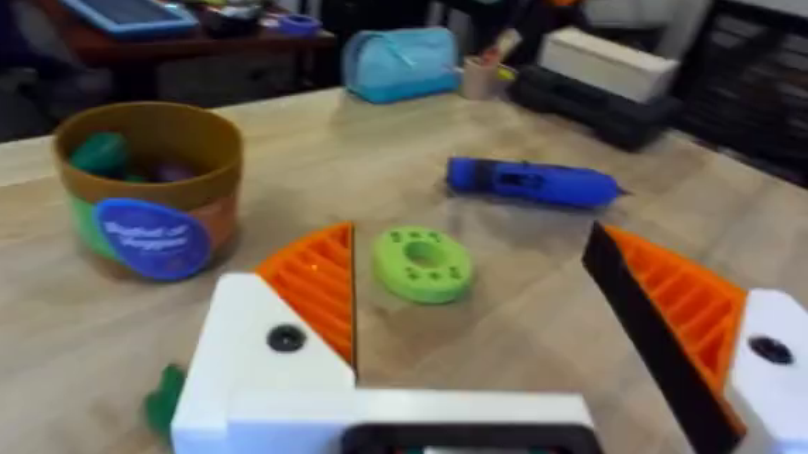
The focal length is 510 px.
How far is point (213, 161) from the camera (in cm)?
45.7
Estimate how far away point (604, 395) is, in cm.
38.0
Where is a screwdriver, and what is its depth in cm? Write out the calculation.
Pixel: (580, 188)
Endpoints: (534, 201), (538, 164)
Span in pixels = √((538 - 534)² + (201 - 164)²) = 37 px
Real span ≈ 4.2 cm
Depth = focal length × real span / span in pixels = 510 × 4.2 / 37 = 57.9 cm
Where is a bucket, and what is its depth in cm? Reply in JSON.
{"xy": [157, 226], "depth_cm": 36.6}
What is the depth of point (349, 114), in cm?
74.0
